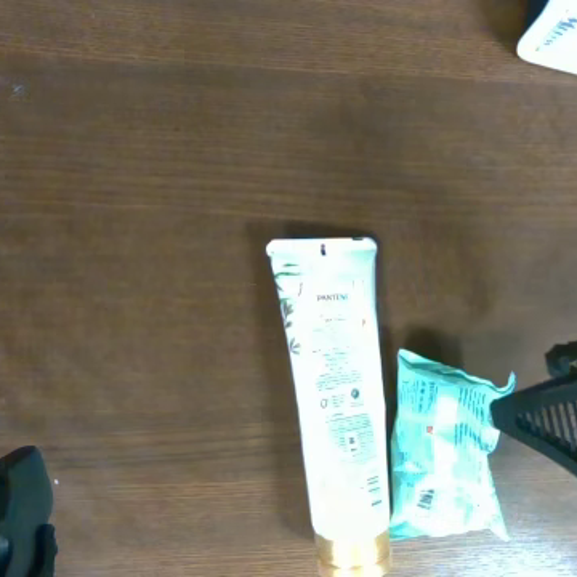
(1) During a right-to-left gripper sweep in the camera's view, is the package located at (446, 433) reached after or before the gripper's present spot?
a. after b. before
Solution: b.
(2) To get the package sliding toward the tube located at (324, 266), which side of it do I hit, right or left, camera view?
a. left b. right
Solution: b.
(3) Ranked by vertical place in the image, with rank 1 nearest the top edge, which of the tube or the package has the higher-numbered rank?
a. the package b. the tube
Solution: a.
